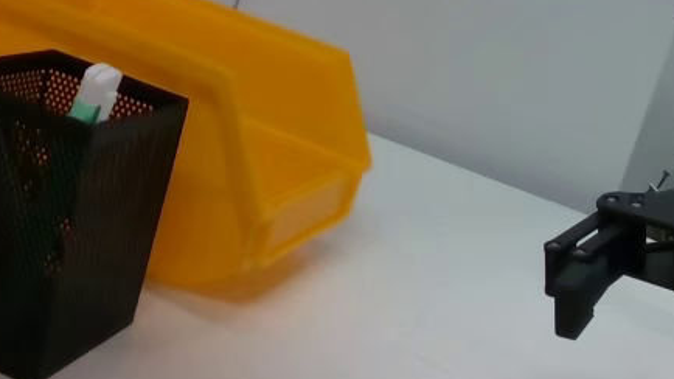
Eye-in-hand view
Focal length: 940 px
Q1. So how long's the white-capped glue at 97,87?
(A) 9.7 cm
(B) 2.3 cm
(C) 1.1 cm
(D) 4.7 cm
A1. (B)

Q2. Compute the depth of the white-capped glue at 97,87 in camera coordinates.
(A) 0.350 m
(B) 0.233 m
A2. (A)

